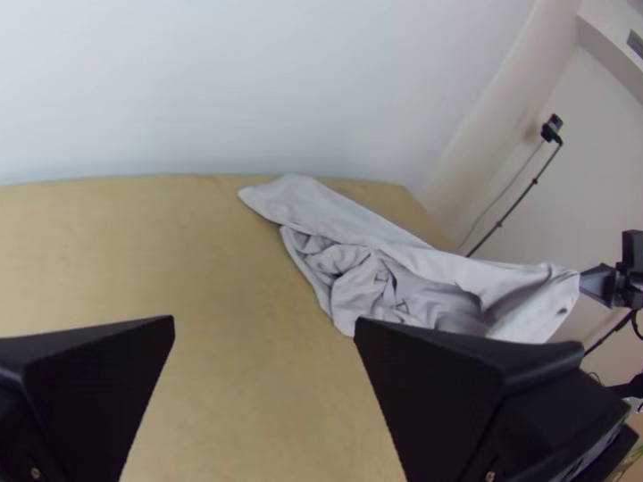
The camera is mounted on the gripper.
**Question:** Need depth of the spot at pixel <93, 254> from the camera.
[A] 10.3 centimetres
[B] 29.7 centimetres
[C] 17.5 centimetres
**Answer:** B

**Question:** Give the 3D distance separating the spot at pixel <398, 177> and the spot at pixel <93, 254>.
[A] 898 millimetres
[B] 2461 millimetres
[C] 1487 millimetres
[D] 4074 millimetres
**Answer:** A

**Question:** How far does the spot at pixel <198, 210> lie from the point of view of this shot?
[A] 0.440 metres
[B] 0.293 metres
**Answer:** A

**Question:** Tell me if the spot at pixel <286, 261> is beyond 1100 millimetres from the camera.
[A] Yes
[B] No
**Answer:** B

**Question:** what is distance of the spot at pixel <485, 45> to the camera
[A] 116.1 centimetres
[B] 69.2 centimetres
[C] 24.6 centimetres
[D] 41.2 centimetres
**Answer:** B

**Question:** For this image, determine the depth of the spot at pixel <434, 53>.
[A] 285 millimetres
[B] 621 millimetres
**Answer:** B

